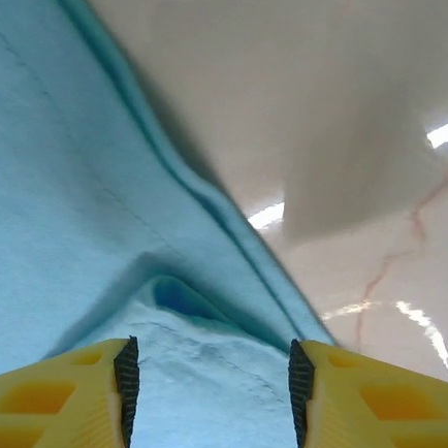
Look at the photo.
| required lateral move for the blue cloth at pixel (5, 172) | left |
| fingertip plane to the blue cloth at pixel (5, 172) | 24 mm |
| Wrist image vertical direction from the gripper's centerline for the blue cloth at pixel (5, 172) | up |
